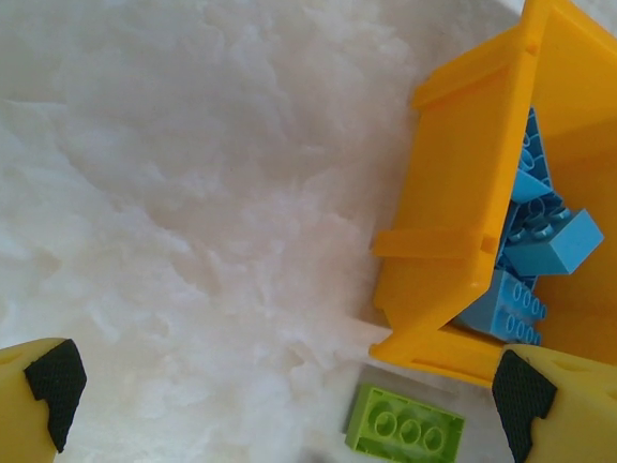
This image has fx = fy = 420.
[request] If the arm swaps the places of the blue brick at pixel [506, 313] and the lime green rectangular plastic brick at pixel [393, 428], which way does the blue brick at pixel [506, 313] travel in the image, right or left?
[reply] left
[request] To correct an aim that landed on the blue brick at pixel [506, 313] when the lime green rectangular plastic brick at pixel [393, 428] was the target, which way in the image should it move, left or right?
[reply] left
